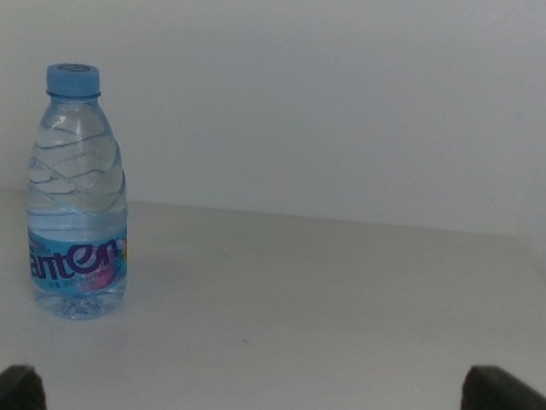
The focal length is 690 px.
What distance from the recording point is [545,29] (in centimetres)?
59.9

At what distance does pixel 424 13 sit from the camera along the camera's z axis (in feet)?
1.955

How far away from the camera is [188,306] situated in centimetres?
50.3

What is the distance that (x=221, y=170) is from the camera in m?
0.659

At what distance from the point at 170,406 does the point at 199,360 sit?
50mm

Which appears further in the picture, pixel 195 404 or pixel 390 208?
pixel 390 208

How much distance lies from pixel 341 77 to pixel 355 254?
0.157 m

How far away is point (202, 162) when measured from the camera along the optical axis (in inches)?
25.84

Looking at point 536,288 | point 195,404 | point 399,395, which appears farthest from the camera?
point 536,288

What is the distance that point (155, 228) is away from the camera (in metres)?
0.621

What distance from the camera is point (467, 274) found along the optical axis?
598mm

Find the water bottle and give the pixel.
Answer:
(75, 195)

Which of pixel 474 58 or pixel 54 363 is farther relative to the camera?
pixel 474 58

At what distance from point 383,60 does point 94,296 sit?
0.322 m

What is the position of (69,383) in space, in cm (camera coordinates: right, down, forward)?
(-12.2, 10.7, 40.6)

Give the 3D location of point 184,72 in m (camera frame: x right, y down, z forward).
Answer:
(-0.080, -0.119, 0.622)

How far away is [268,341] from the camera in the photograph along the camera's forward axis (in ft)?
1.544

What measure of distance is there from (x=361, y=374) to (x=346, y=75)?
281 mm
